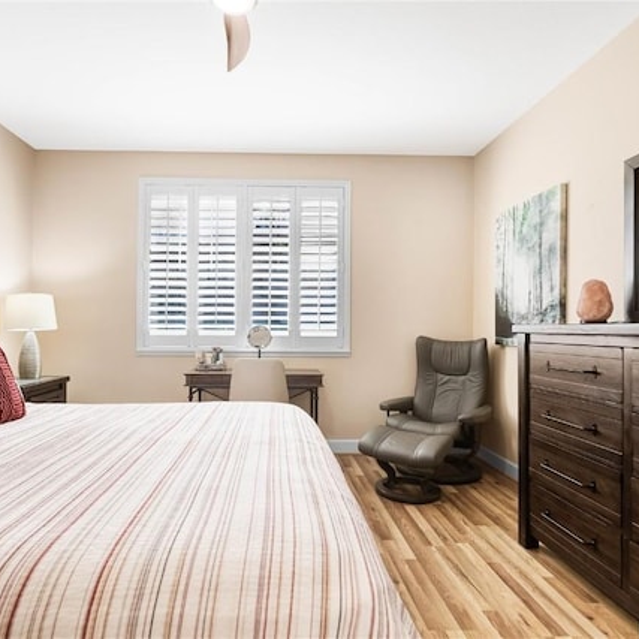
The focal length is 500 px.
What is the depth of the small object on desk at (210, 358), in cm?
431.2
